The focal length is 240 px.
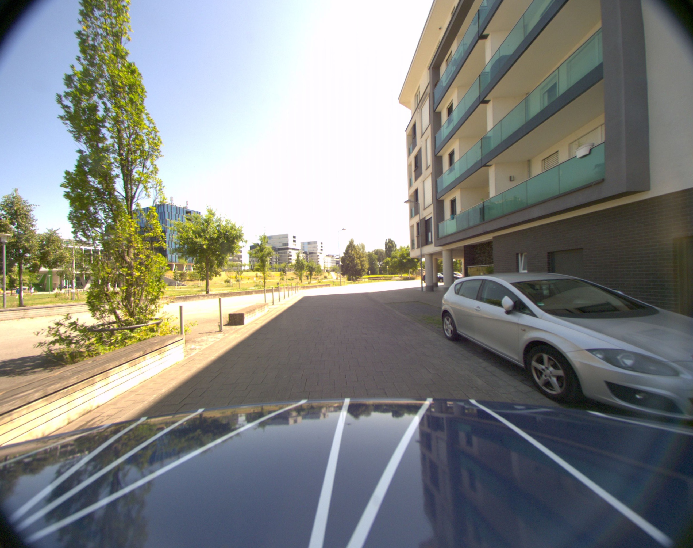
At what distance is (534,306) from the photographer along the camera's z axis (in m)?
4.54

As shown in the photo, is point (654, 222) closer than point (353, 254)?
Yes

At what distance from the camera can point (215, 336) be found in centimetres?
705

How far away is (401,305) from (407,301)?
142cm

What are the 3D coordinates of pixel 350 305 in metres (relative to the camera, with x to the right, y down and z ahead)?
(0.16, 1.51, 12.56)

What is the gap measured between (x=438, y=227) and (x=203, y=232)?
17.6 metres

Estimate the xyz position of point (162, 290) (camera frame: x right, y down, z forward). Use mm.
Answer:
(-4211, 316, 5536)

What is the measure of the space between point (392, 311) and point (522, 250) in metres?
5.54

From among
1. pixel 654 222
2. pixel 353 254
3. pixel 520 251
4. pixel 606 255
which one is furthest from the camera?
pixel 353 254

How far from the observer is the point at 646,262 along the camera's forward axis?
5650mm

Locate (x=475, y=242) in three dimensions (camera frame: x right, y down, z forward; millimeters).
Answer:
(6494, -1733, 12362)

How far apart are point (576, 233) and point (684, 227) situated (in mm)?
2276

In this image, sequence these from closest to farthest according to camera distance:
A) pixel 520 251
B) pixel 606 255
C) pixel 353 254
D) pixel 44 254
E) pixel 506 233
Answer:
pixel 606 255, pixel 520 251, pixel 506 233, pixel 44 254, pixel 353 254

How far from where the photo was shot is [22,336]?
7.46m

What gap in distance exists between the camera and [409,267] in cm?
4984

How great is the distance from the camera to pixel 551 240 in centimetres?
812

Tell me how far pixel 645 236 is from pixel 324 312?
31.9 ft

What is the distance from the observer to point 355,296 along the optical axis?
18068 mm

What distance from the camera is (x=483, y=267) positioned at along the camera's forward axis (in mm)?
12668

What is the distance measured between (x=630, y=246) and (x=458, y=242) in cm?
794

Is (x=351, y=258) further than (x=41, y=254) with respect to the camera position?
Yes

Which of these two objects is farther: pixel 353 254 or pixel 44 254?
pixel 353 254

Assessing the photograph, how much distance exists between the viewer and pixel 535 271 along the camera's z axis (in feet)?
29.0
